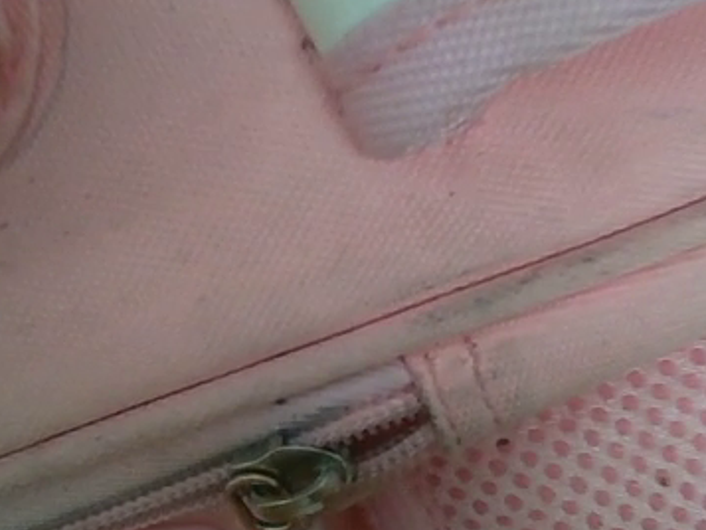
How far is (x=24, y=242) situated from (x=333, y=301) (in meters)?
0.04

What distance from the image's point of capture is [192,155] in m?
0.09

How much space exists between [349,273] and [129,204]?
25 mm

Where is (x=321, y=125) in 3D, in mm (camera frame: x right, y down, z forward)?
(-3, -15, 84)

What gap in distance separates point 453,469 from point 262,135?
0.05 m

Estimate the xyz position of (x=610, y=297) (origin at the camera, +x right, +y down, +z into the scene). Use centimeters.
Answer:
(2.7, 0.3, 8.1)

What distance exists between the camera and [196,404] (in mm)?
82

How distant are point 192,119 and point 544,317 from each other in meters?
0.04

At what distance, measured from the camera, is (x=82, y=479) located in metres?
0.09

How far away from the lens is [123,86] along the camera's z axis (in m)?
0.09

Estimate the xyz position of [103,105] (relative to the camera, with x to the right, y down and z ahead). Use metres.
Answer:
(-0.027, -0.017, 0.087)

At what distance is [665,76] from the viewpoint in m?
0.08

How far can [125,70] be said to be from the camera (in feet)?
0.28

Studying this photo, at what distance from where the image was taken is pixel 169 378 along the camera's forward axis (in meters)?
0.08

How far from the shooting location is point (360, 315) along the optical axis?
0.08 meters

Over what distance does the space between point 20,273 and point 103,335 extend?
0.01 meters

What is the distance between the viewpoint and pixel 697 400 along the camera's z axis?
9.5cm
